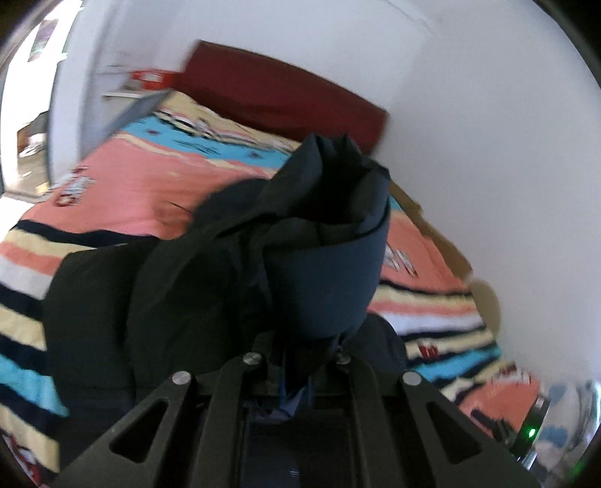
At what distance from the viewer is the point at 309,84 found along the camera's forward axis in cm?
120.3

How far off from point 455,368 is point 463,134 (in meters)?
1.129

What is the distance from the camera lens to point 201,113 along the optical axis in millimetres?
1084

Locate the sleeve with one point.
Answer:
[323, 263]

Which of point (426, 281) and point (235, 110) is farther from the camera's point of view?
point (235, 110)

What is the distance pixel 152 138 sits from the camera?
0.756 metres

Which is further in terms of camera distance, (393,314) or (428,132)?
(428,132)

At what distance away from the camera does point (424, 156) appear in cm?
114.5

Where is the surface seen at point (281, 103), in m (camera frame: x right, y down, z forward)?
(-0.105, -0.960, 1.237)

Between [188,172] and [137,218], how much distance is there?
0.310 metres

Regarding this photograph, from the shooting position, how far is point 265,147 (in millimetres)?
1147

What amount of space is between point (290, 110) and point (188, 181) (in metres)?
1.010

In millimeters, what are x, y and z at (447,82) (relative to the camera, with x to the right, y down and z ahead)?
(950, -1084, 912)

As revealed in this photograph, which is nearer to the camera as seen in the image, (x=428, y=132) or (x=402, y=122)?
(x=428, y=132)

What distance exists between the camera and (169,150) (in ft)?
2.406

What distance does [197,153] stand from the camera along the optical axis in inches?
31.83

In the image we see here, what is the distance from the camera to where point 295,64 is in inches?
45.35

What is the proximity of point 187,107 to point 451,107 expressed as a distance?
155.1 centimetres
